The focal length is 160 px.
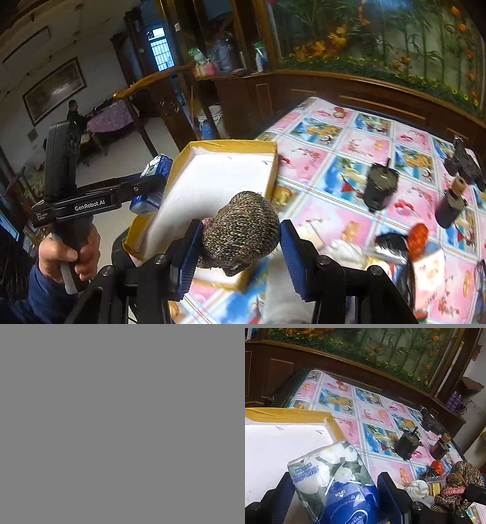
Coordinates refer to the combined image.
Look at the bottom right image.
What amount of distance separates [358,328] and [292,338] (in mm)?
597

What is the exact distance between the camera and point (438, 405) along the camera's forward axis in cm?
163.8

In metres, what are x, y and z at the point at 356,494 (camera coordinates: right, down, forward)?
(-0.004, 0.044, 0.095)

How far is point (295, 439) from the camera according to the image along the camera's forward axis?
305 mm

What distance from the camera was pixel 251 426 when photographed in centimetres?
26.2

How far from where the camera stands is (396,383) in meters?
1.482

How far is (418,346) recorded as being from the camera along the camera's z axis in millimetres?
1409

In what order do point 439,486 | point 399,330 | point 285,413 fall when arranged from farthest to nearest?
point 399,330 > point 439,486 > point 285,413

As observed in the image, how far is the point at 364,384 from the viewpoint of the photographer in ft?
4.720

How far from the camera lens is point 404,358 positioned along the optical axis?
1.469 metres

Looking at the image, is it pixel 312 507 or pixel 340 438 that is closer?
pixel 312 507

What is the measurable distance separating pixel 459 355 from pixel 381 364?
1033 millimetres

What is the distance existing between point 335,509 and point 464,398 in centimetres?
213.4

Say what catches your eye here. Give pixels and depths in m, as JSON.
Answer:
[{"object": "yellow-rimmed box", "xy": [255, 455], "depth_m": 0.224}, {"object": "tissue pack", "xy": [337, 496], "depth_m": 0.092}]

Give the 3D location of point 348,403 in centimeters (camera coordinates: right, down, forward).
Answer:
(-6.1, -8.2, 56.7)

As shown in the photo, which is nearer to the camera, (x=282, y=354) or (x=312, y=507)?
(x=312, y=507)

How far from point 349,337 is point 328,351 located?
0.783ft

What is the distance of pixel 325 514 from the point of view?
85 millimetres
